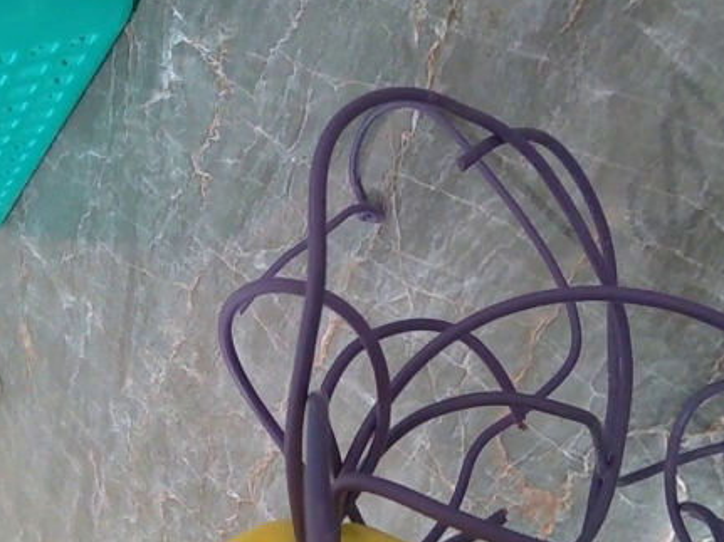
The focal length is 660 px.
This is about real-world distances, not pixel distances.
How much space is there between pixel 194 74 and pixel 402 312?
0.096 m

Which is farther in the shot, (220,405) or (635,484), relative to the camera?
(220,405)

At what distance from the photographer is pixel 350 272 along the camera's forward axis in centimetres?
17.3

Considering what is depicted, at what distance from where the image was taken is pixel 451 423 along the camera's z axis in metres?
0.163

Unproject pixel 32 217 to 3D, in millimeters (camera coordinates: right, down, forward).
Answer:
(-150, -25, 292)

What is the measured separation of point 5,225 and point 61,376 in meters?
0.079

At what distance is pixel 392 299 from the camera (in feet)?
0.545

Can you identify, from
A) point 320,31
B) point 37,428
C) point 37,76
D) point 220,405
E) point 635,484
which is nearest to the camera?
point 635,484

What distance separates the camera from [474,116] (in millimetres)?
135

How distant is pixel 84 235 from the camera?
0.264 m

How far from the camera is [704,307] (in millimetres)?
112

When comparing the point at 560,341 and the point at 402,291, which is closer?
the point at 560,341

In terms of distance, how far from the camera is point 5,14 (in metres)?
0.162

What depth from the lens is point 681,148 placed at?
0.117m

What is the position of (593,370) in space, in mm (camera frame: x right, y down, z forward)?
(47, 20, 135)

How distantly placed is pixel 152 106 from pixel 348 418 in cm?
11.8

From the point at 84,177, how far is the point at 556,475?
20.3 centimetres

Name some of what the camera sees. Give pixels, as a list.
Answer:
- purple cable (321, 252)
